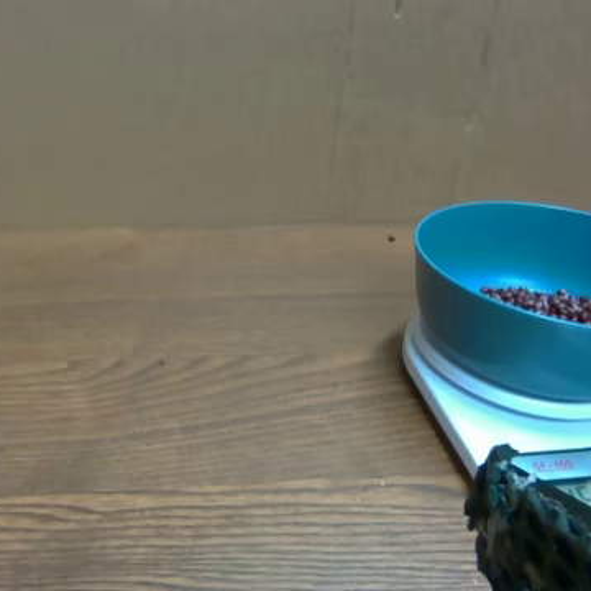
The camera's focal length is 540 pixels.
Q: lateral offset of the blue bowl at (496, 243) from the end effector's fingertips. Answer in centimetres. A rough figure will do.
For the blue bowl at (496, 243): 20 cm to the right.
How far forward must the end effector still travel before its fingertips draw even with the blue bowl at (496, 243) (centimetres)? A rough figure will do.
31 cm more.
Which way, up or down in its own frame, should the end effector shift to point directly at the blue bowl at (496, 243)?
To aim directly at the blue bowl at (496, 243), the end effector must shift, in its own frame, down.
